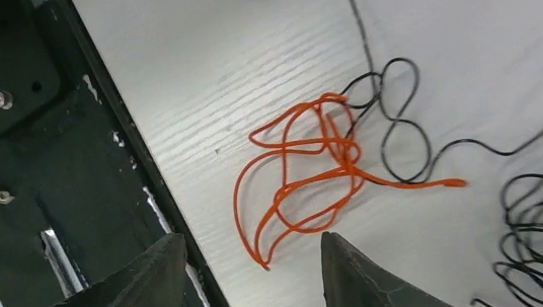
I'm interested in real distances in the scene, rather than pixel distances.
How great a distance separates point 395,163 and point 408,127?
1.8 centimetres

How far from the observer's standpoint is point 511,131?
0.202 metres

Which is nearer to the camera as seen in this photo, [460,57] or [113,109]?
[460,57]

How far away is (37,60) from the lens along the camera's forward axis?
0.232 metres

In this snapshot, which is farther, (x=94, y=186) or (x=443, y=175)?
(x=94, y=186)

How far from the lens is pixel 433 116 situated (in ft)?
0.682

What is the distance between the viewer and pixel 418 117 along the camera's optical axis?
209 millimetres

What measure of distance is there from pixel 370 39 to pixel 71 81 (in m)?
0.158

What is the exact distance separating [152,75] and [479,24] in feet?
0.523

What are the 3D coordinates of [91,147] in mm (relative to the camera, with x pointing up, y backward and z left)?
(3, -236, 98)

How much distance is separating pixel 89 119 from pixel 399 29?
0.165 metres

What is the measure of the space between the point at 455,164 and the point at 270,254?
9.8cm

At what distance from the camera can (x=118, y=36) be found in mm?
235

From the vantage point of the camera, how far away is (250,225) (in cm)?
22.2

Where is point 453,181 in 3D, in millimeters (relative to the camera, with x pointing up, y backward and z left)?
(-13, -206, -84)

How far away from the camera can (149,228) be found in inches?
9.07

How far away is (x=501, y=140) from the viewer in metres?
0.203

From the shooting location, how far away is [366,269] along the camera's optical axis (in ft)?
0.344

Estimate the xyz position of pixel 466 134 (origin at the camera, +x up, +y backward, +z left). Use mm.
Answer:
(8, -205, -89)

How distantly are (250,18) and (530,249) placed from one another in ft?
0.560
